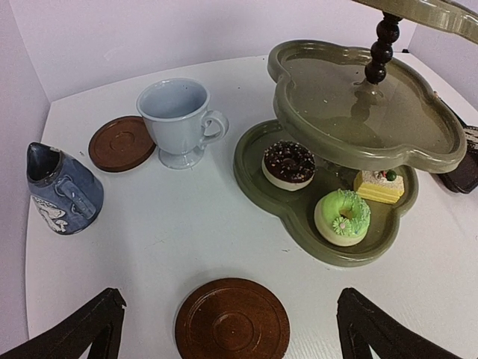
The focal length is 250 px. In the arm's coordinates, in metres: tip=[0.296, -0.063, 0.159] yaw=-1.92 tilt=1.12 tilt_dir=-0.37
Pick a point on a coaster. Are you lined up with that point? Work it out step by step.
Coaster: at (231, 318)
Where the gripper would land, going straight down: (225, 330)
Gap right in the image: about 0.006 m
Gap up in the image: about 0.013 m
Image right, in the arm's axes = (cos(yaw), sin(yaw)) = (cos(-1.92), sin(-1.92)) = (-0.342, -0.940)
Image up, in the arm's axes = (-sin(yaw), cos(yaw)) = (0.940, -0.342)
Move = gap right * image right + gap up * image up = 0.006 * (-0.342, -0.940) + 0.013 * (0.940, -0.342) = (0.010, -0.010) m
Target = tip + move = (0.296, -0.063) + (0.010, -0.010) = (0.306, -0.073) m
Length of the move = sqrt(0.010^2 + (-0.010)^2) = 0.014 m
Lined up (within 0.02 m)? 0.014 < 0.02, so yes
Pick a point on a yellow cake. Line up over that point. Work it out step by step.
Yellow cake: at (372, 186)
Where the gripper would land, going straight down: (225, 330)
Gap right in the image: about 0.186 m
Gap up in the image: about 0.156 m
Image right, in the arm's axes = (cos(yaw), sin(yaw)) = (cos(-1.92), sin(-1.92)) = (-0.342, -0.940)
Image up, in the arm's axes = (-sin(yaw), cos(yaw)) = (0.940, -0.342)
Move = gap right * image right + gap up * image up = 0.186 * (-0.342, -0.940) + 0.156 * (0.940, -0.342) = (0.083, -0.228) m
Target = tip + move = (0.296, -0.063) + (0.083, -0.228) = (0.379, -0.291) m
Length of the move = sqrt(0.083^2 + (-0.228)^2) = 0.243 m
Lined up before the move (within 0.02 m)? 0.243 >= 0.02, so no
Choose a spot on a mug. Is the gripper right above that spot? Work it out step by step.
Mug: at (172, 106)
Where the gripper would land, going straight down: (225, 330)
Gap right in the image: about -0.076 m
Gap up in the image: about 0.255 m
Image right, in the arm's axes = (cos(yaw), sin(yaw)) = (cos(-1.92), sin(-1.92)) = (-0.342, -0.940)
Image up, in the arm's axes = (-sin(yaw), cos(yaw)) = (0.940, -0.342)
Move = gap right * image right + gap up * image up = -0.076 * (-0.342, -0.940) + 0.255 * (0.940, -0.342) = (0.266, -0.016) m
Target = tip + move = (0.296, -0.063) + (0.266, -0.016) = (0.562, -0.079) m
Length of the move = sqrt(0.266^2 + (-0.016)^2) = 0.266 m
Lined up (within 0.02 m)? 0.266 >= 0.02, so no
